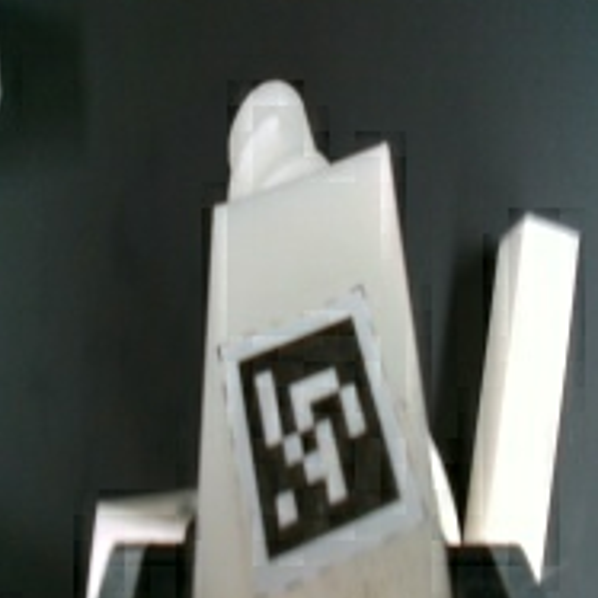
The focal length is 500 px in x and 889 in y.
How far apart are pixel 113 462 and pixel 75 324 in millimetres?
41

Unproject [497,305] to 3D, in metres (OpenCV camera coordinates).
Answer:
(0.083, 0.002, 0.215)

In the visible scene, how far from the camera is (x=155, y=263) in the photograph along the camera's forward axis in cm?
23.3

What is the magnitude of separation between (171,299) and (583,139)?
0.187 m

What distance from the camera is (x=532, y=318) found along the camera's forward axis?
197mm

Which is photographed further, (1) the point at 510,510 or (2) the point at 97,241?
(2) the point at 97,241

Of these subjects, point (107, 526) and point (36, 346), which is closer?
point (107, 526)

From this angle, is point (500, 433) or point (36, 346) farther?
point (36, 346)

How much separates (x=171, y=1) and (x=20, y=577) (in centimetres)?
16.5

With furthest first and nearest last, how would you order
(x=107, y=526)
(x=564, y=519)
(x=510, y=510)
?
(x=564, y=519) → (x=510, y=510) → (x=107, y=526)

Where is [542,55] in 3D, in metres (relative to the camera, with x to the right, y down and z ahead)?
(0.108, -0.061, 0.229)

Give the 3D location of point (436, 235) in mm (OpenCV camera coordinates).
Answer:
(61, -16, 226)

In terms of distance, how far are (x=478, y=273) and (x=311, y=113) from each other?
3.31 inches

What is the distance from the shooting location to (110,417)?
230 mm

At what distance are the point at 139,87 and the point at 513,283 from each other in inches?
6.79

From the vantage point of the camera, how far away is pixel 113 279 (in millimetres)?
233

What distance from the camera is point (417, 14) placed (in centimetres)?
23.3

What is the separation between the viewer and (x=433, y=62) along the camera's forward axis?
23.1cm

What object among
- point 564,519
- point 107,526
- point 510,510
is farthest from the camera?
point 564,519

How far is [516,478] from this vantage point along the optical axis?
7.59 inches

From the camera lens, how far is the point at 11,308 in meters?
0.235

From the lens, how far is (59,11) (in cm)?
24.2

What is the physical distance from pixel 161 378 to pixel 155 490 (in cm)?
2.9
